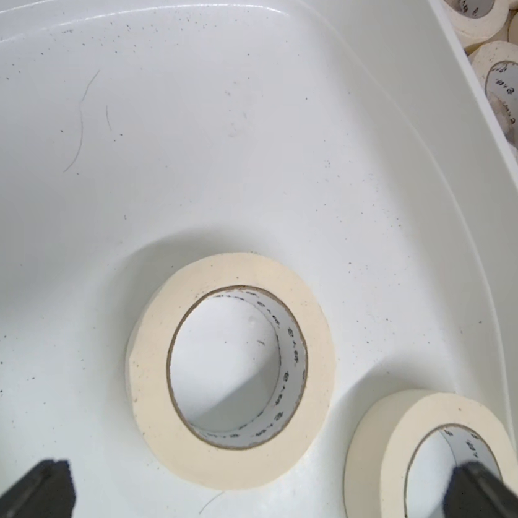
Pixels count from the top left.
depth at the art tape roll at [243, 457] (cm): 20.9
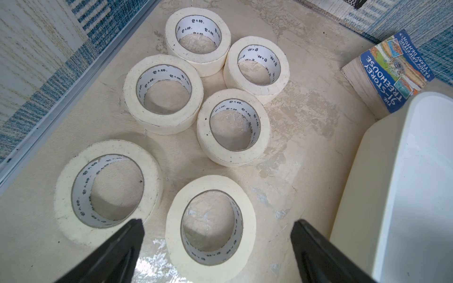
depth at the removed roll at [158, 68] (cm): 24.9
